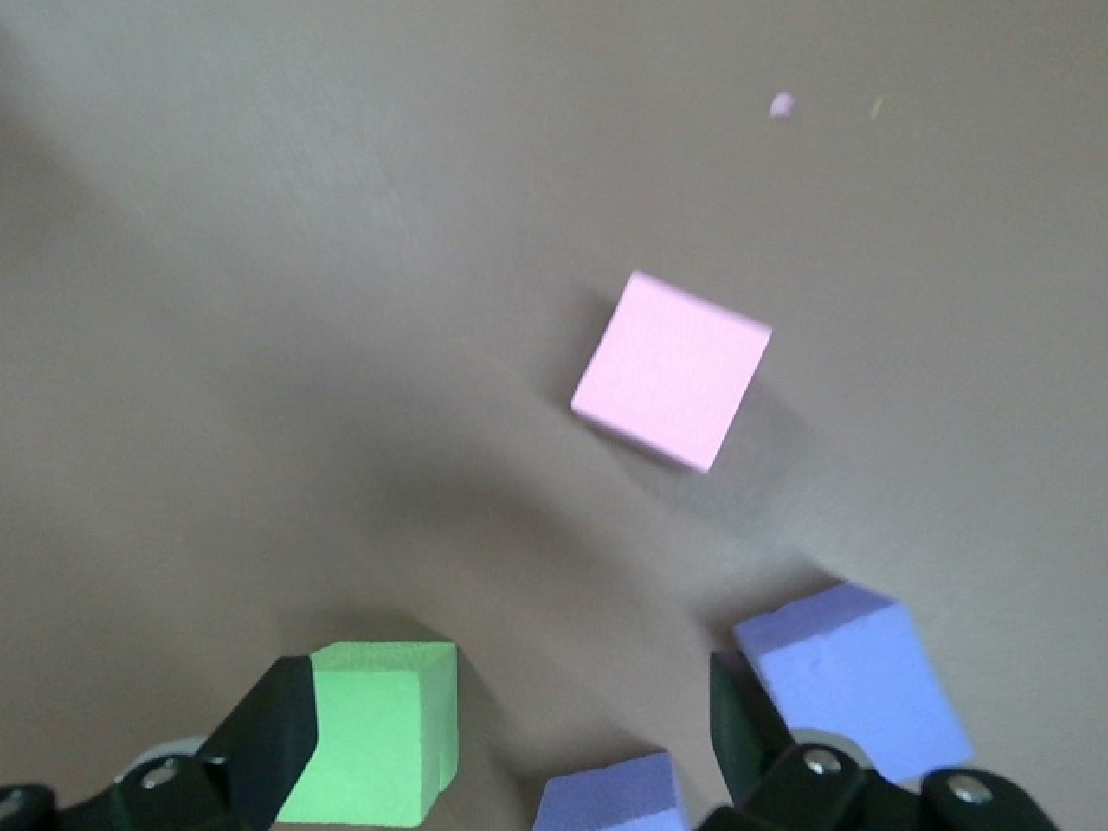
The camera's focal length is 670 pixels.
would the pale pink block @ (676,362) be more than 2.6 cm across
yes
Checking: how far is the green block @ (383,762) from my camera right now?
Relative to the camera, the green block @ (383,762) sits at a depth of 26.1 cm.
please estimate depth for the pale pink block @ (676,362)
The depth at the pale pink block @ (676,362) is 26.2 cm.
